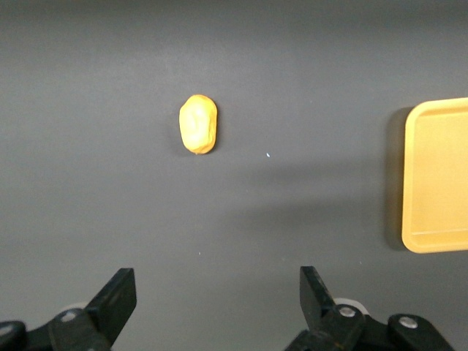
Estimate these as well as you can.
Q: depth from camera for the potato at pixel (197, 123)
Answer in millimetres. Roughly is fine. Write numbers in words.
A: four hundred thirty-seven millimetres
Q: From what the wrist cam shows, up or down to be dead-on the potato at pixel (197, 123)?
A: up
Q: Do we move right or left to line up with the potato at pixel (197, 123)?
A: left
